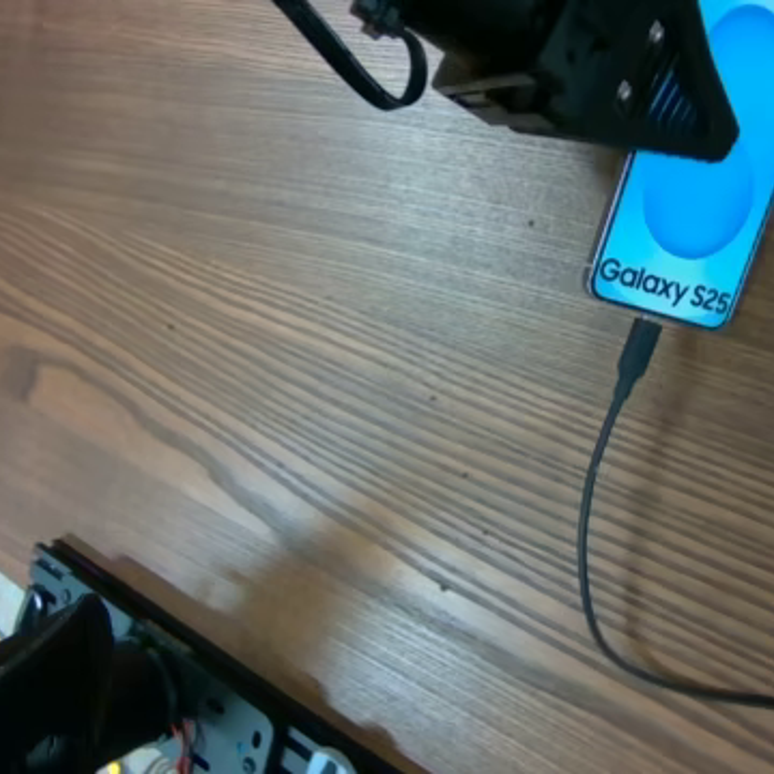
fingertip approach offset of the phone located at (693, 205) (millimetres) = 224
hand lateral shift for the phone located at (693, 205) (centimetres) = right by 10.0
